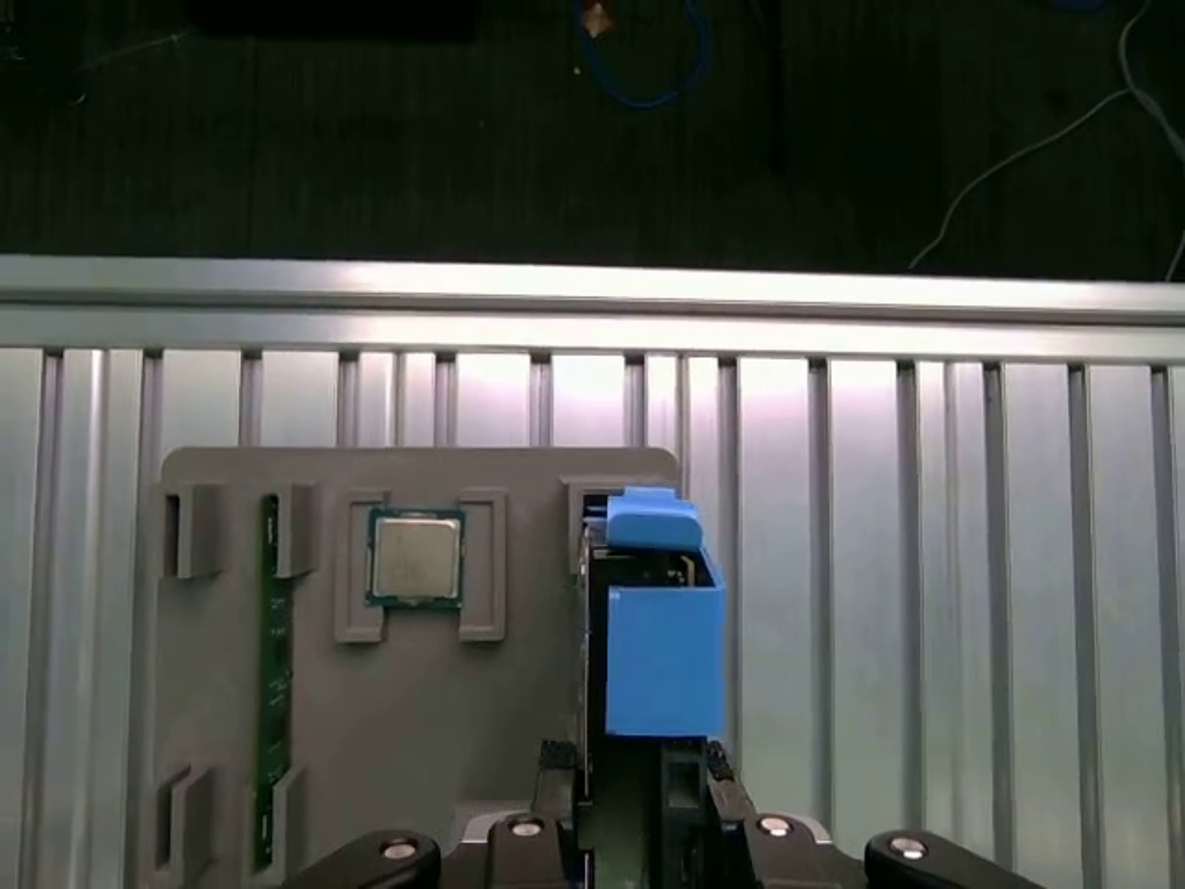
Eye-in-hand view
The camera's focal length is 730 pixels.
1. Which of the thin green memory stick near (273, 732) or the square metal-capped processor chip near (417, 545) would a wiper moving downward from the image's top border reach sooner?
the square metal-capped processor chip
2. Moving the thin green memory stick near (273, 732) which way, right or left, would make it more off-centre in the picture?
left
